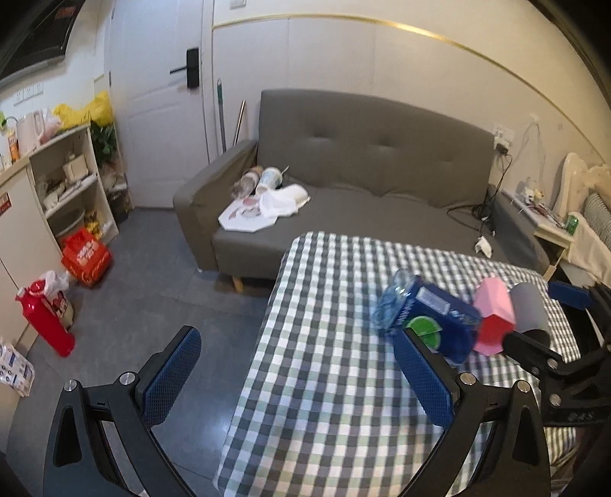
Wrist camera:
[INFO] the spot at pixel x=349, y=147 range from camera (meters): 0.93
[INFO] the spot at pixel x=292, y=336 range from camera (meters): 0.24
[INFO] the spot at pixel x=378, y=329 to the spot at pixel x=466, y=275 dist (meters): 0.20
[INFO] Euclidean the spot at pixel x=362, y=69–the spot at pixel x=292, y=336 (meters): 1.13
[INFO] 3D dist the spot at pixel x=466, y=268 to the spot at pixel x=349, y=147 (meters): 0.79
